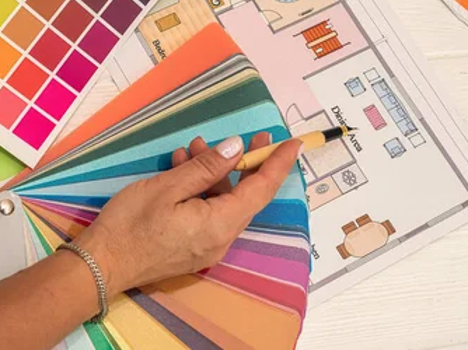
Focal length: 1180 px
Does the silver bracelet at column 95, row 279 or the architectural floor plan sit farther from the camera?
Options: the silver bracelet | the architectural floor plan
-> the architectural floor plan
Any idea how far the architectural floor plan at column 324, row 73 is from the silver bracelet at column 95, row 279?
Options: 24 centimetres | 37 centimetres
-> 24 centimetres
